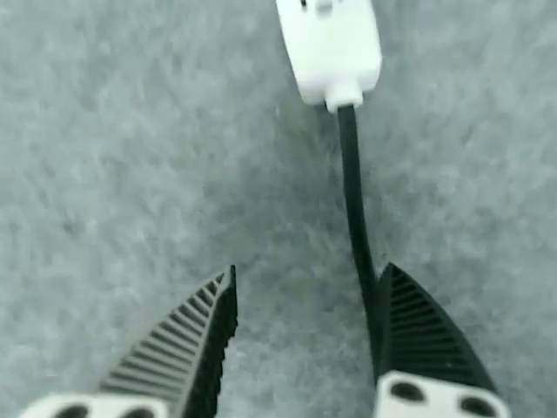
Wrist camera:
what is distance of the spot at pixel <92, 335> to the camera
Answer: 15.4cm
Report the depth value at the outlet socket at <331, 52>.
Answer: 12.7cm
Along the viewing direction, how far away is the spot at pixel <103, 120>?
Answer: 16.9cm
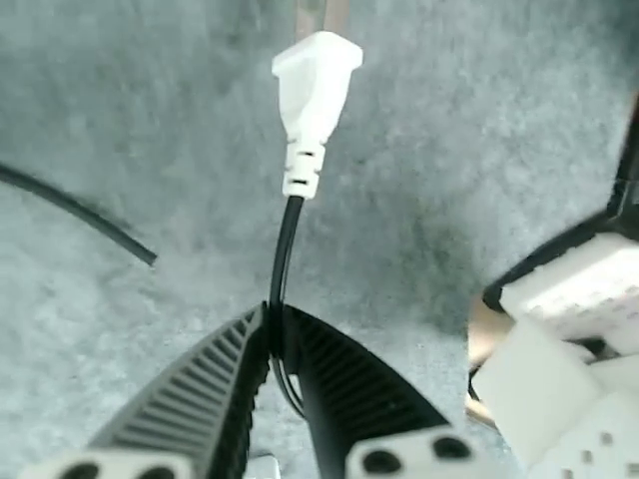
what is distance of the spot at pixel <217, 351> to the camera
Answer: 10.4cm
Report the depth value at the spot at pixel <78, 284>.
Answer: 17.8cm
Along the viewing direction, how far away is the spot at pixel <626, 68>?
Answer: 16.7cm
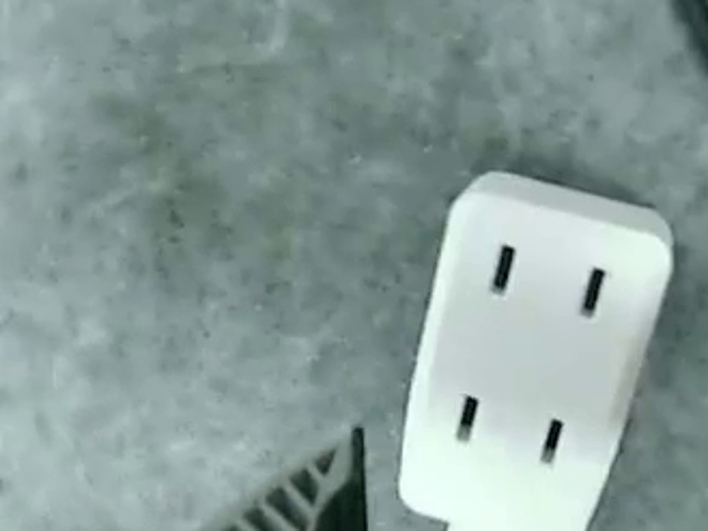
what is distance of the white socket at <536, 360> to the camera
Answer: 13.3cm
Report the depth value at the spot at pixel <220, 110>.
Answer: 15.9cm
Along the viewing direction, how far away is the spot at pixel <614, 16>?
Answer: 13.8cm
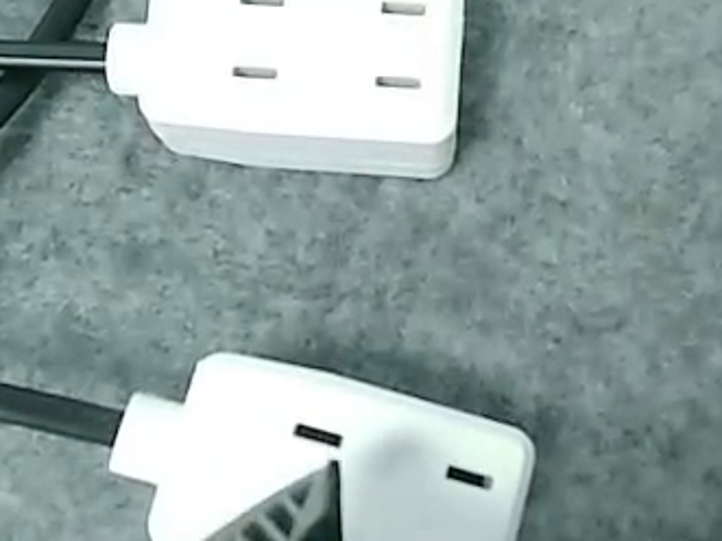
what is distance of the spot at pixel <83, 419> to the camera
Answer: 13.9cm
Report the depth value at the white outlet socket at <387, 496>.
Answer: 13.3cm
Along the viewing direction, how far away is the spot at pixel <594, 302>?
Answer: 15.9cm
